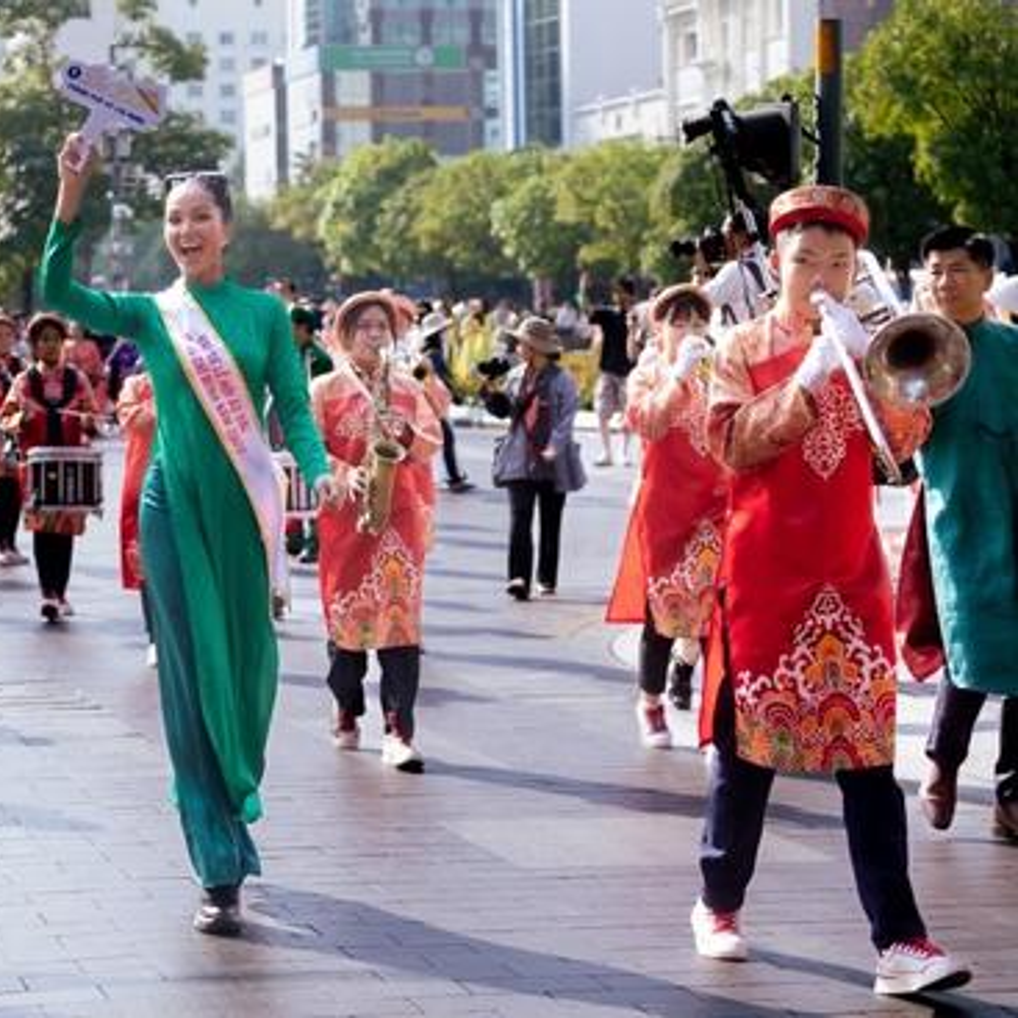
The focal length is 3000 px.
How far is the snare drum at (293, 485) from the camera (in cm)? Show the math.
Edges: (289, 452), (303, 519)
Physical size ≈ 32.9 cm
Apparent size = √((303 − 289)² + (519 − 452)²) = 68 px
Depth = focal length × physical size ÷ apparent size = 3000 × 32.9 ÷ 68 = 1451.5 cm
